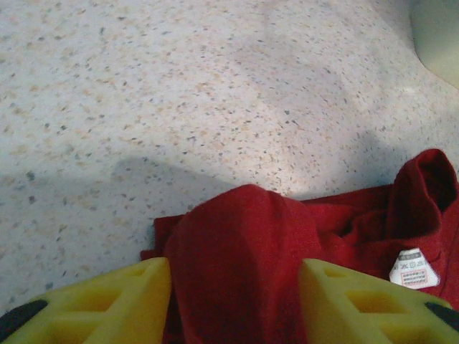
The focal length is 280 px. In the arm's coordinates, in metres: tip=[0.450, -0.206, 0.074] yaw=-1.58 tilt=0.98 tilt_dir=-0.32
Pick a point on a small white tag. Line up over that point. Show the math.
Small white tag: pixel (412, 271)
Where the gripper would land: (217, 277)
Gap right in the image ≈ 0.108 m
Gap up in the image ≈ 0.006 m
Image right, in the arm's axes = (cos(yaw), sin(yaw)) = (cos(-1.58), sin(-1.58)) = (-0.009, -1.000)
Image up, in the arm's axes = (-sin(yaw), cos(yaw)) = (1.000, -0.009)
Move = gap right * image right + gap up * image up = 0.108 * (-0.009, -1.000) + 0.006 * (1.000, -0.009) = (0.005, -0.108) m
Goal = tip + move = (0.450, -0.206) + (0.005, -0.108) = (0.455, -0.314) m
Length of the move = sqrt(0.005^2 + (-0.108)^2) = 0.108 m
Lined up to begin with (within 0.02 m)? 0.108 >= 0.02, so no
